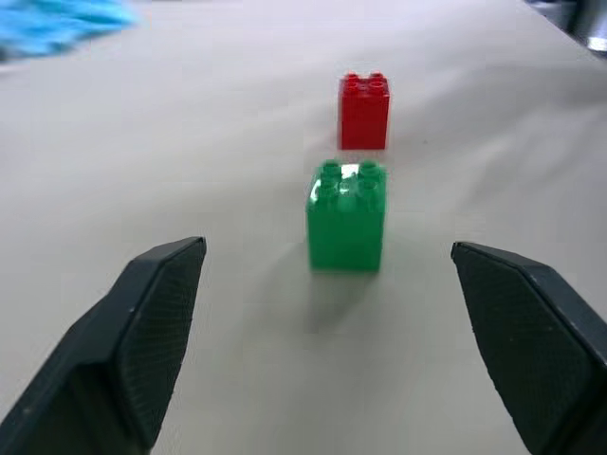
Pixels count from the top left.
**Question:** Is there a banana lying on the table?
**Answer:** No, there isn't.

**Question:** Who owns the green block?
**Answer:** I can't tell who owns it from a photo.

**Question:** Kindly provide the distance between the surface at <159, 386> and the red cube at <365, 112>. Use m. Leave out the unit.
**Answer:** 0.217

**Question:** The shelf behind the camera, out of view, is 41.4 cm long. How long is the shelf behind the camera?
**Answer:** The shelf behind the camera is 41.4 cm long.

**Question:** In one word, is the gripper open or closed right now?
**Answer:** Open

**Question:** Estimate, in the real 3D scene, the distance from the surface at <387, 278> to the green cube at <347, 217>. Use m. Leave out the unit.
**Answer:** 0.033

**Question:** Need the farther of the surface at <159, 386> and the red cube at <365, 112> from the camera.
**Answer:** red cube at <365, 112>

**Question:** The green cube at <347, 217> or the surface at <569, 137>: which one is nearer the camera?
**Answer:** green cube at <347, 217>

